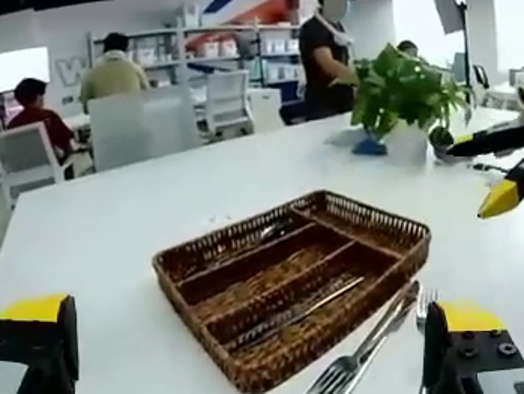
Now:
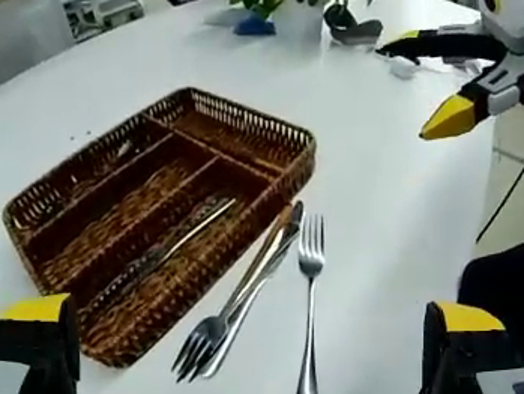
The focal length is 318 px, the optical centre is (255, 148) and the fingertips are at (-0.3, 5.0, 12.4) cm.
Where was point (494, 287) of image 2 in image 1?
out of view
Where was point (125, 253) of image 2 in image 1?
[272, 306]
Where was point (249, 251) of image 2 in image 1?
[378, 313]
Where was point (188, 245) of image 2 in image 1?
[326, 306]
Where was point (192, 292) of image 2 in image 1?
[330, 339]
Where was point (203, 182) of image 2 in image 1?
[338, 262]
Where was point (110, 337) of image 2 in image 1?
[251, 367]
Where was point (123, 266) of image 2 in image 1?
[267, 317]
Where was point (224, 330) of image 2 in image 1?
[356, 367]
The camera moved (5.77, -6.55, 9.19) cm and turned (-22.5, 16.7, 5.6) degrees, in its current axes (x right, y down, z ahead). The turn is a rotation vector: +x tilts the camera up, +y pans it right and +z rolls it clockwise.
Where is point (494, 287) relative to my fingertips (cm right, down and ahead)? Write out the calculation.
Same point in image 1: out of view, so can't triangulate
Depth ~ 21.6 cm
Right of the camera ~ 22.7 cm
Down from the camera ~ 13.2 cm
From the fingertips = (right, down, depth) - fingertips = (22.7, 13.2, 21.6) - (-0.3, 5.0, 12.4) = (23.0, 8.2, 9.2) cm
Between the fingers? no
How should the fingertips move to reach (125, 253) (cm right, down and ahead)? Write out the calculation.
Same point in image 1: (272, 306)
Lens distortion: significant, but it mostly cancels in the depth
With the camera's turn undone = (272, 306) rotated by (22.5, -16.7, -5.6) degrees = (188, 173)
Shift in y = 173 - 253 = -80 px
Pixels from centre = 173 - 148 = 25 px
Depth = (focal length * move down - pixels from centre * move ahead) / shift = (318 * (-6.55) - 25 * 9.19) / (-80) = (-2082.9 - 229.75) / (-80) = -2312.65 / (-80) = 28.9 cm
Right of the camera ~ -13.1 cm
Down from the camera ~ 10.5 cm
From the fingertips = (right, down, depth) - fingertips = (-13.1, 10.5, 28.9) - (-0.3, 5.0, 12.4) = (-12.8, 5.5, 16.5) cm
Between the fingers? no
